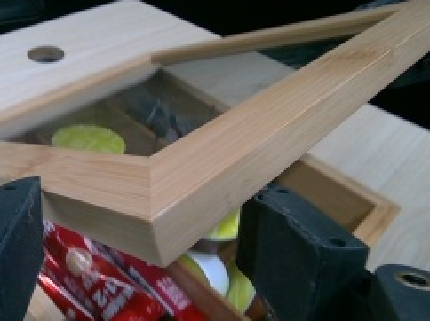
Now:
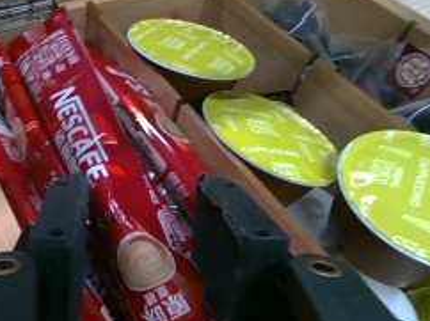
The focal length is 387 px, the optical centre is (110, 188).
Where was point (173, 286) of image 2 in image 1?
[90, 267]
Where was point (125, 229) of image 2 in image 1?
[66, 248]
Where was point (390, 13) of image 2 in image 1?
[203, 102]
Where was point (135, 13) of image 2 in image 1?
[56, 127]
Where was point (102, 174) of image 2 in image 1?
[51, 225]
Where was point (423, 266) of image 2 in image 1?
[206, 239]
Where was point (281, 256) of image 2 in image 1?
on the gripper
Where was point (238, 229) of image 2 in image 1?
on the gripper
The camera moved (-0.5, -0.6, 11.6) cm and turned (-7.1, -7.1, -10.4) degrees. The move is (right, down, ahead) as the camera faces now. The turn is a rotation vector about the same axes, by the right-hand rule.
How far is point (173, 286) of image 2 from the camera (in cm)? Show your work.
Match in image 1: (90, 267)
Lens distortion: small
With the camera's turn undone = (90, 267) rotated by (7.1, 7.1, 10.4) degrees = (128, 218)
Disparity in y = 218 − 286 = -68 px
Pixels from centre = 218 − 188 = 30 px
Depth = (focal length × move down − pixels from centre × move ahead) / disparity = (387 × (-0.6) − 30 × 11.6) / (-68) = (-232.2 − 348) / (-68) = -580.2 / (-68) = 8.5 cm
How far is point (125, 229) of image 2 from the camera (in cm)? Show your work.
Match in image 1: (66, 248)
Lens distortion: small
With the camera's turn undone = (66, 248) rotated by (7.1, 7.1, 10.4) degrees = (109, 195)
Disparity in y = 195 − 229 = -34 px
Pixels from centre = 195 − 188 = 7 px
Depth = (focal length × move down − pixels from centre × move ahead) / disparity = (387 × (-0.6) − 7 × 11.6) / (-34) = (-232.2 − 81.2) / (-34) = -313.4 / (-34) = 9.2 cm
